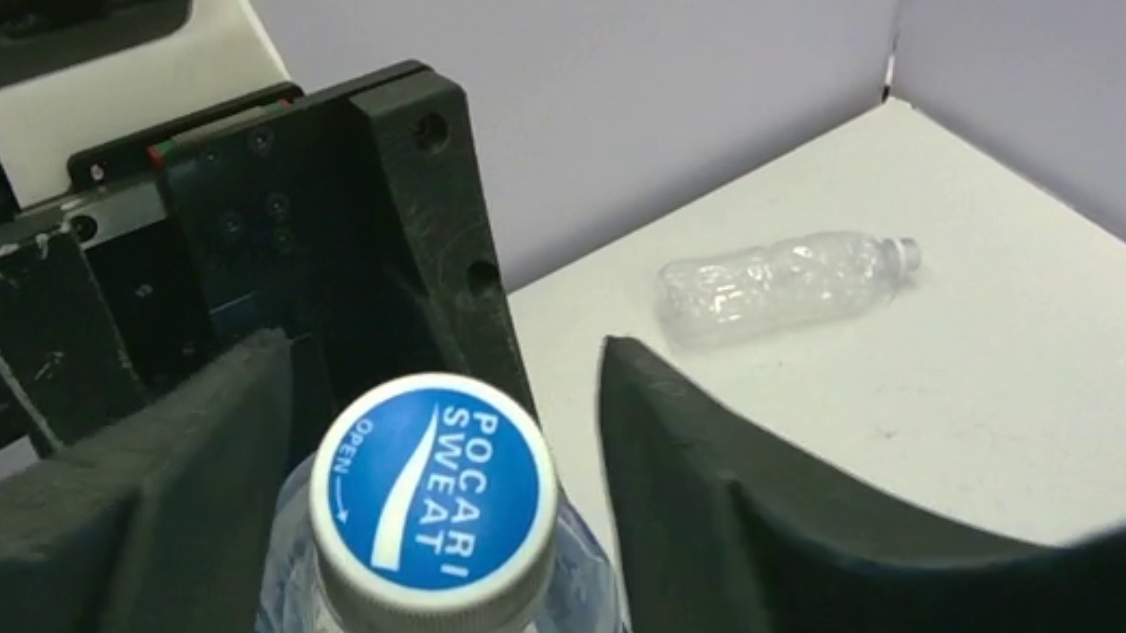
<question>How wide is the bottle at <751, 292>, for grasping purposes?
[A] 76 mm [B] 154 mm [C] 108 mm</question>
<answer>[A] 76 mm</answer>
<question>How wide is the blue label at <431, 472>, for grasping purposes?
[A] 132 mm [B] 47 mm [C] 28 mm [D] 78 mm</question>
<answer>[C] 28 mm</answer>
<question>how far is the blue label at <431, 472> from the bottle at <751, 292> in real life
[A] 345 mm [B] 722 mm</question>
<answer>[B] 722 mm</answer>
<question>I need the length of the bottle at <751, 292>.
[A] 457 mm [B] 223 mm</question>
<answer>[B] 223 mm</answer>
